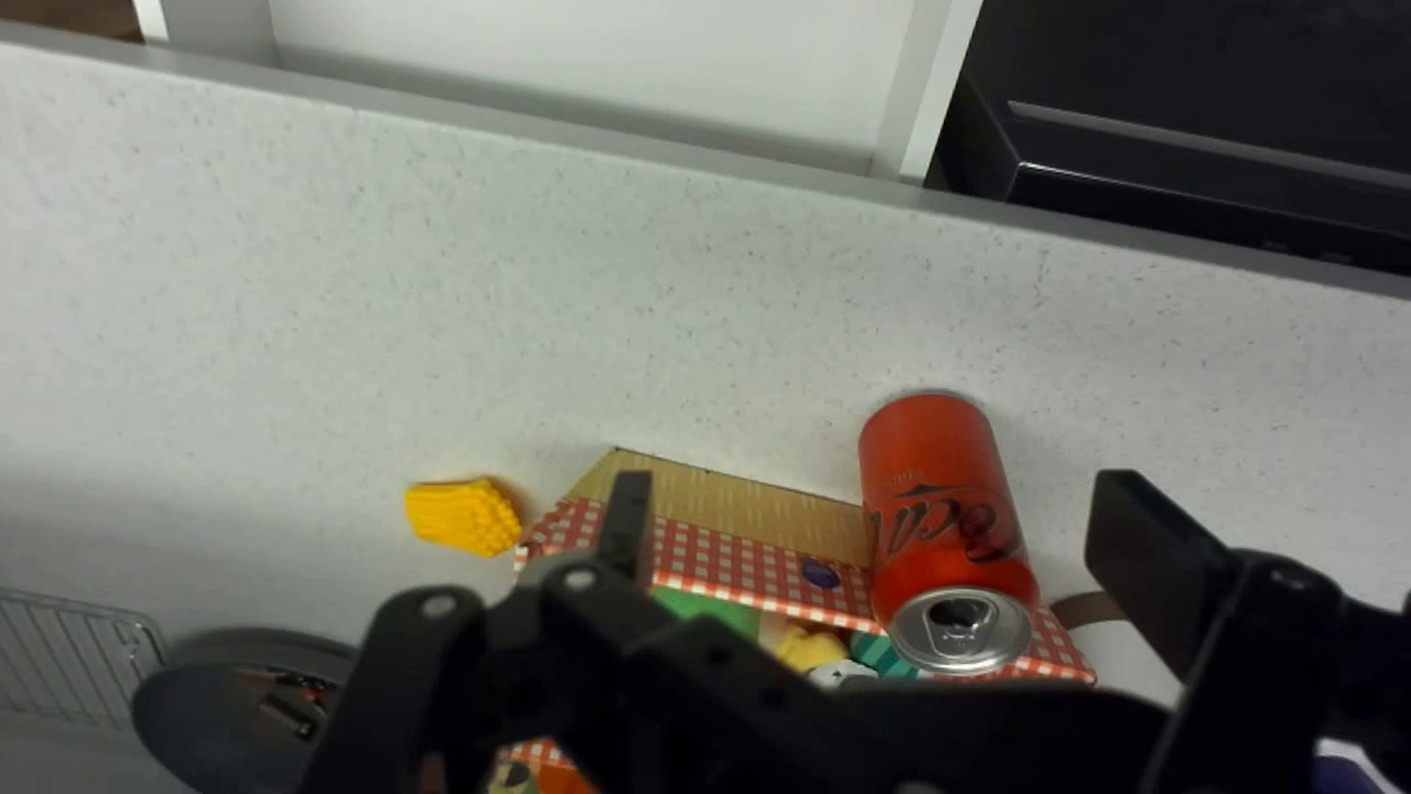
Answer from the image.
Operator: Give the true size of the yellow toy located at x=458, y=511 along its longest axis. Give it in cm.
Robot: Probably 6.0 cm.
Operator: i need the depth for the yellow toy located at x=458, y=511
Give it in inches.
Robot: Estimated at 17.5 in.
